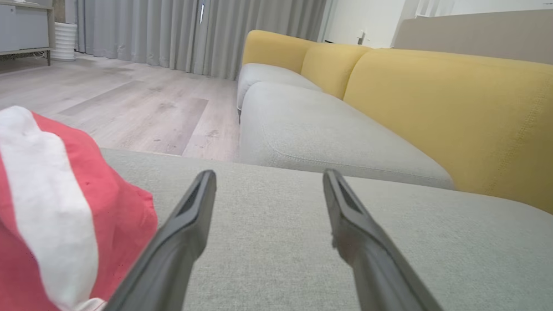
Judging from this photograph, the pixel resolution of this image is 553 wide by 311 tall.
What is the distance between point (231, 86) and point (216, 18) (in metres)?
0.914

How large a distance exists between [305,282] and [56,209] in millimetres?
192

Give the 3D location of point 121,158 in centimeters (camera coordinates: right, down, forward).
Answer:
(-22.7, 0.5, 38.7)

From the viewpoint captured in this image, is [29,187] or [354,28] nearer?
[29,187]

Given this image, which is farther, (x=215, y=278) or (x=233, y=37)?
(x=233, y=37)

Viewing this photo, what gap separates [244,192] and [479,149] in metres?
0.717

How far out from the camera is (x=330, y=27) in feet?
10.028

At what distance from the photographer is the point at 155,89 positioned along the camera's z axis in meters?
2.242

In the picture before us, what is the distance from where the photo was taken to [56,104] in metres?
1.487

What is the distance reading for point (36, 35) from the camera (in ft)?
6.645

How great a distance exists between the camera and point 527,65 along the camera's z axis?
0.716 meters

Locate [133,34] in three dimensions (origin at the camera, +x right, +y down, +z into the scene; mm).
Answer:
(-1717, -1451, 3166)

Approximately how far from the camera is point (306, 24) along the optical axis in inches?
134.36

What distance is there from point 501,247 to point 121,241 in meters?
0.448

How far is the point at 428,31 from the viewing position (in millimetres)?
1506

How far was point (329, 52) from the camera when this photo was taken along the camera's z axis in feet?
6.685

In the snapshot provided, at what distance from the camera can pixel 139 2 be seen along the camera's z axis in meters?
3.055

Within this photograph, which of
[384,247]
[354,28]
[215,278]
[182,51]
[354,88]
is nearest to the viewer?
[384,247]

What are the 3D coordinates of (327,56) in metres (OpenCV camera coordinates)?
(0.381, -0.743, 2.057)

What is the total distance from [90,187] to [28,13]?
2.673 m

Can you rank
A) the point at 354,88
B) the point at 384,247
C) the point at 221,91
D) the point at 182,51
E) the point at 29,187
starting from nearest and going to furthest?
1. the point at 384,247
2. the point at 29,187
3. the point at 354,88
4. the point at 221,91
5. the point at 182,51

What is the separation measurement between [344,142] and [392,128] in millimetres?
493

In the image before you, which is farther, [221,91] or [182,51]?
[182,51]
